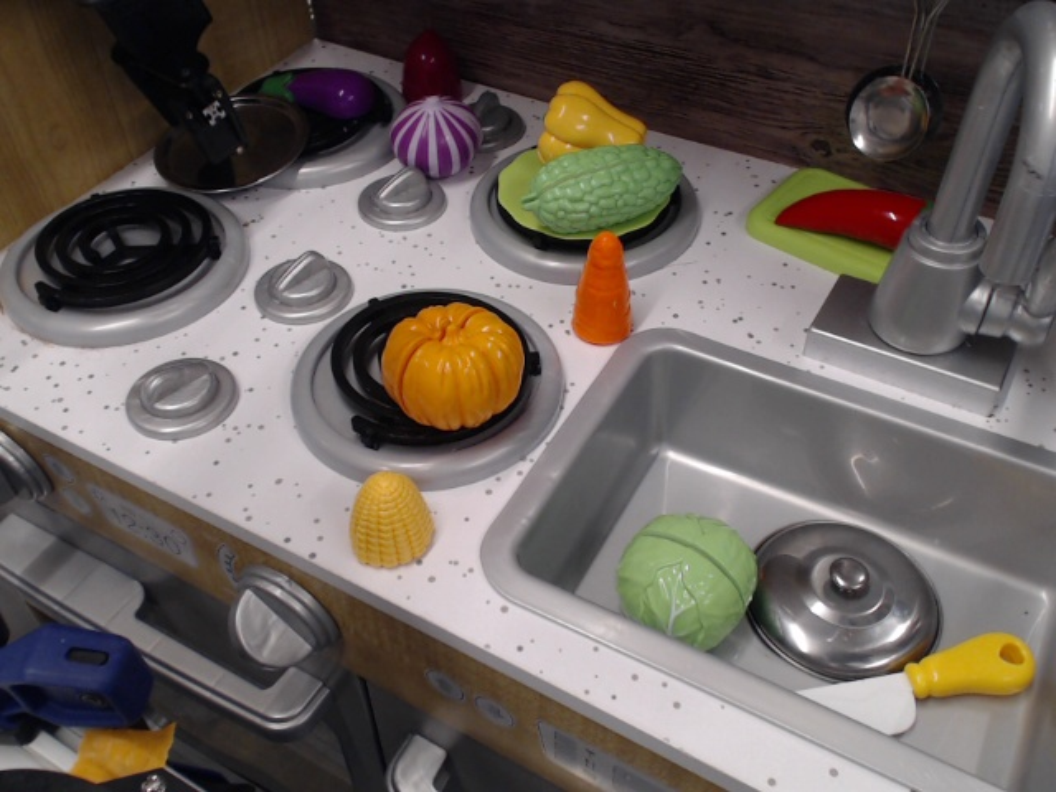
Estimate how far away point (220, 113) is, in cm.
54.2
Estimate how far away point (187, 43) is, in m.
0.54
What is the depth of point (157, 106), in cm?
60.1
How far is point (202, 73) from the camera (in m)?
0.52
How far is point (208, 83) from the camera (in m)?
0.54
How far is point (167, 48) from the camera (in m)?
0.54
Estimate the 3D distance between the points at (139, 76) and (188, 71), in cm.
7.6
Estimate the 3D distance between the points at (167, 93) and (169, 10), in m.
0.08
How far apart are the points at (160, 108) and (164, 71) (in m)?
0.08
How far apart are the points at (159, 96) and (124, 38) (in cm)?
7.0
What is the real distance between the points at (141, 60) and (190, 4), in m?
0.04
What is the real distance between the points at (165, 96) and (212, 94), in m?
0.08
